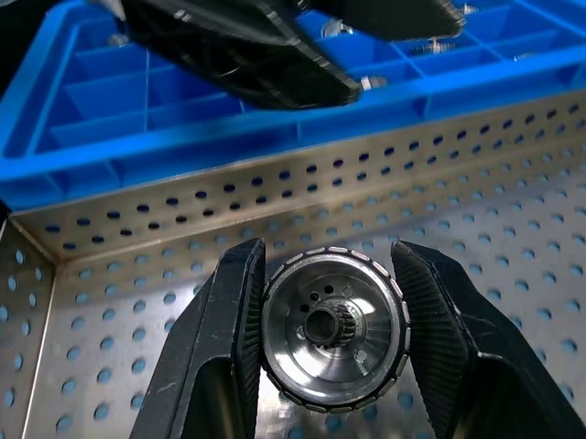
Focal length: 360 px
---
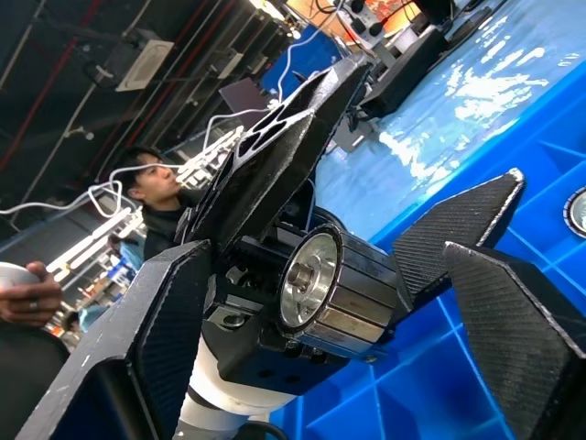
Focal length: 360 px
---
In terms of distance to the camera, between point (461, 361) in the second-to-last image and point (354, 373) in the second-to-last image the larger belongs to point (354, 373) in the second-to-last image.
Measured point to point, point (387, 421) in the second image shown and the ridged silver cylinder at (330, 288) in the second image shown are 5.3 inches apart.
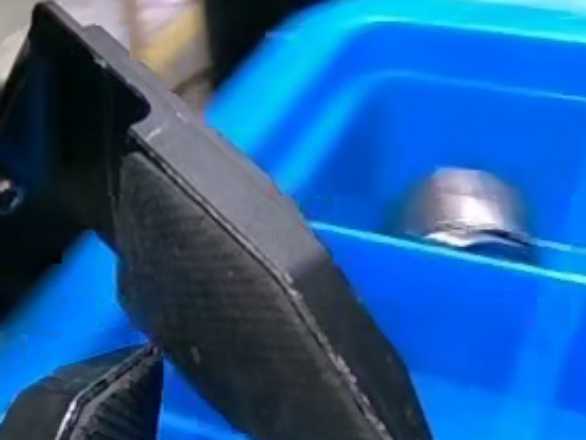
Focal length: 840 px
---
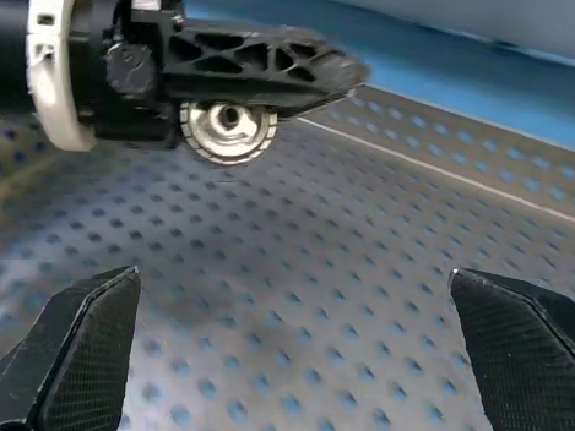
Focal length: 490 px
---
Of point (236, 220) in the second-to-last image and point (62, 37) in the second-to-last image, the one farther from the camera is point (62, 37) in the second-to-last image.
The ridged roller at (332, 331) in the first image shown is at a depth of 3.3 inches.
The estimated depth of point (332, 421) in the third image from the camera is 3.3 inches.
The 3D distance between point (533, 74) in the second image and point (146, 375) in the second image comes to 18.8 inches.
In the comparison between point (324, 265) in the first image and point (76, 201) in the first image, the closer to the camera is point (324, 265) in the first image.
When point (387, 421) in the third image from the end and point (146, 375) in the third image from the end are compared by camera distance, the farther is point (387, 421) in the third image from the end.
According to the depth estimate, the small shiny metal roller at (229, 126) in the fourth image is 6.8 inches from the camera.
